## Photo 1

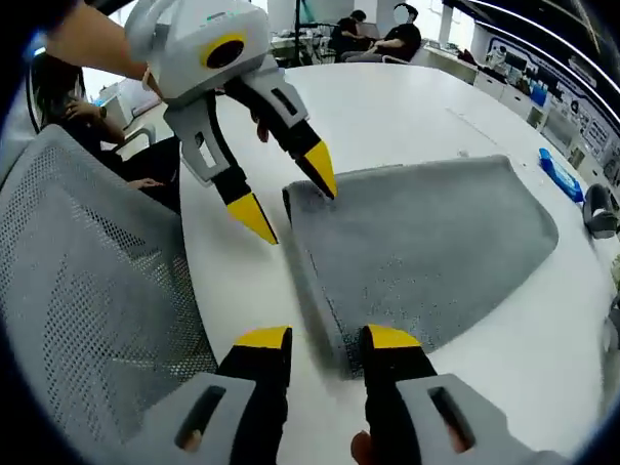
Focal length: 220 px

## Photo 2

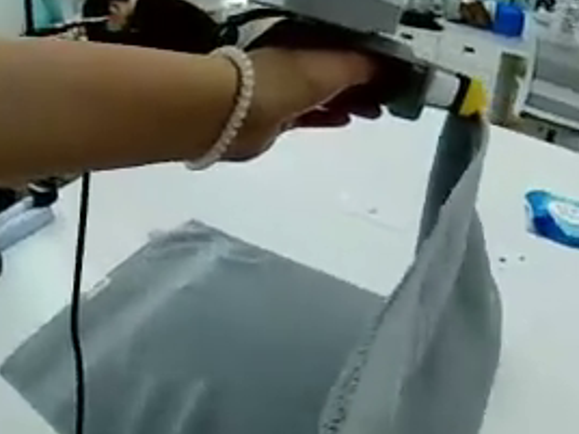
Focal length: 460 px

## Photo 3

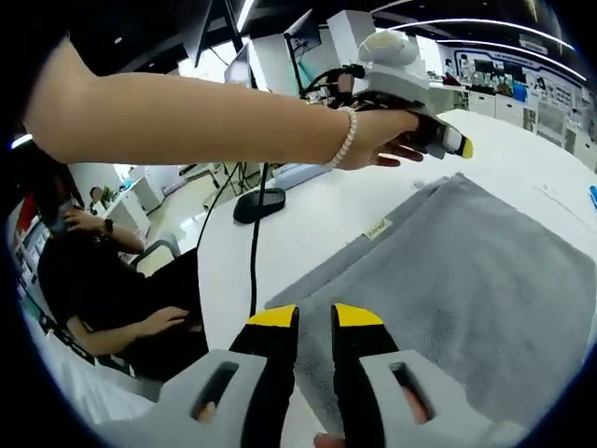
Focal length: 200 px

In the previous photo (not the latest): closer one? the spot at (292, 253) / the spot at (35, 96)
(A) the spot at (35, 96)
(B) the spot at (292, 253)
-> A
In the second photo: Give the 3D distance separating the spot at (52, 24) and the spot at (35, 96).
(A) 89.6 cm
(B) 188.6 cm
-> B
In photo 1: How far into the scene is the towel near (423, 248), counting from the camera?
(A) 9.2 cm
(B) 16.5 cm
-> B
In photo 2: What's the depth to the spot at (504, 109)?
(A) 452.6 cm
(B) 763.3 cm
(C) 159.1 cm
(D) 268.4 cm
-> D
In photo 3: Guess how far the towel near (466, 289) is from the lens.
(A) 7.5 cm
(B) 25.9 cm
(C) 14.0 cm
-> C
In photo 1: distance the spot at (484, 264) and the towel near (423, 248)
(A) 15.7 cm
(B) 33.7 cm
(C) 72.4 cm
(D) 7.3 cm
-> D
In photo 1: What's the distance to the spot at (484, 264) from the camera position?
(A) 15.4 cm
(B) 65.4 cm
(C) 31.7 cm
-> A
